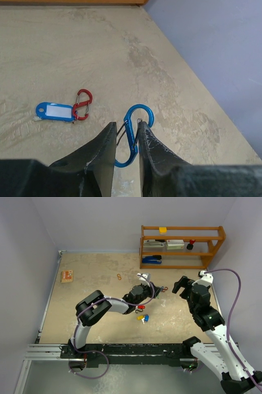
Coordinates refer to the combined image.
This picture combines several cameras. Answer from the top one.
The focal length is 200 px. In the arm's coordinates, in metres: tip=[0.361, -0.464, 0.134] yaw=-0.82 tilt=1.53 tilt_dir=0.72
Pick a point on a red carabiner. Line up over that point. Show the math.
Red carabiner: pixel (82, 104)
Where the gripper would land: (75, 170)
Offset right in the picture: about -0.009 m (measured parallel to the ground, though from here the point appears right of the landing spot)
Offset up in the picture: about 0.082 m
Picture right, in the arm's axes = (cos(yaw), sin(yaw)) = (cos(-0.82), sin(-0.82)) = (0.682, -0.731)
Picture up, in the arm's axes = (-sin(yaw), cos(yaw)) = (0.731, 0.682)
Move = offset right * picture right + offset up * picture up = -0.009 * (0.682, -0.731) + 0.082 * (0.731, 0.682) = (0.054, 0.063) m
New position = tip + move = (0.361, -0.464) + (0.054, 0.063) = (0.415, -0.401) m
Distance to move = sqrt(0.054^2 + 0.063^2) = 0.083 m
Lined up to begin with (within 0.02 m)? 0.083 >= 0.02, so no
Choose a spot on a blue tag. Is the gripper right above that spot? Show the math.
Blue tag: pixel (54, 111)
Where the gripper would land: (75, 170)
Offset right in the picture: about -0.041 m
Offset up in the picture: about 0.060 m
Picture right, in the arm's axes = (cos(yaw), sin(yaw)) = (cos(-0.82), sin(-0.82)) = (0.682, -0.731)
Picture up, in the arm's axes = (-sin(yaw), cos(yaw)) = (0.731, 0.682)
Move = offset right * picture right + offset up * picture up = -0.041 * (0.682, -0.731) + 0.060 * (0.731, 0.682) = (0.016, 0.071) m
New position = tip + move = (0.361, -0.464) + (0.016, 0.071) = (0.377, -0.393) m
Distance to move = sqrt(0.016^2 + 0.071^2) = 0.073 m
Lined up (within 0.02 m)? 0.073 >= 0.02, so no
